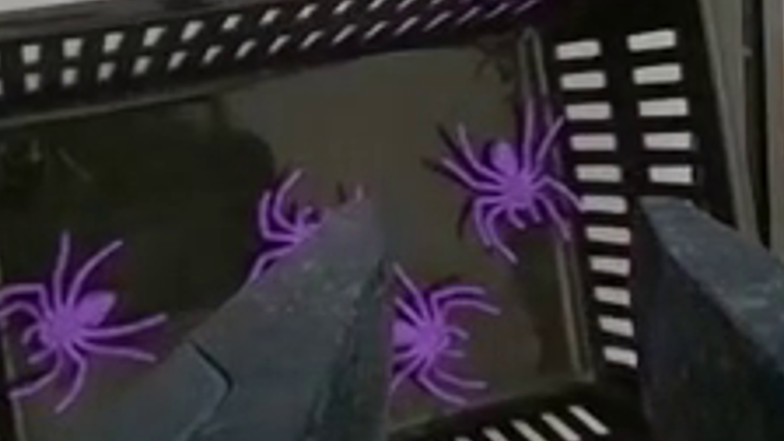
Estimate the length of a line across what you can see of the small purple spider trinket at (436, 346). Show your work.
Real span ≈ 2.5 cm
Edge pixels: (428, 393), (449, 283)
Apparent span = sqrt((449 - 428)^2 + (393 - 283)^2) = 112 px
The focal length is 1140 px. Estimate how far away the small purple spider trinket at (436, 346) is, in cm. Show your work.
Distance from the camera = focal length * real span / apparent span = 1140 * 2.5 / 112 = 25.4 cm
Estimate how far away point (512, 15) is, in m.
0.247
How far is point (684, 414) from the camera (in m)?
0.088
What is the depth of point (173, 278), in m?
0.236
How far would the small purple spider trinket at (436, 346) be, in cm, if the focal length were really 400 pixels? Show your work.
Distance from the camera = focal length * real span / apparent span = 400 * 2.5 / 112 = 8.9 cm
